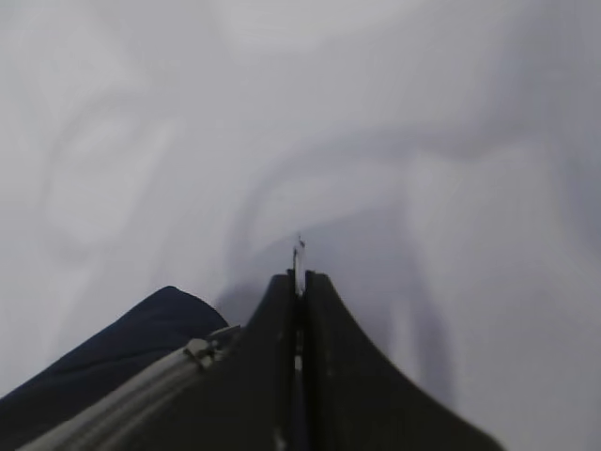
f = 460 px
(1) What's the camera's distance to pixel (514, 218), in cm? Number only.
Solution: 22.8
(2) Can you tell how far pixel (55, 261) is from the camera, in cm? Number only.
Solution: 31.3
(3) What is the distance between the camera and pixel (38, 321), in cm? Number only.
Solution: 30.7
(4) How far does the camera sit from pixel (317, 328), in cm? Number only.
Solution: 9.0
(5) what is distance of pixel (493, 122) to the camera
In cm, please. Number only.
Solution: 24.3
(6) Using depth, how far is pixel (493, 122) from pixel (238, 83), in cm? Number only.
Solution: 15.6
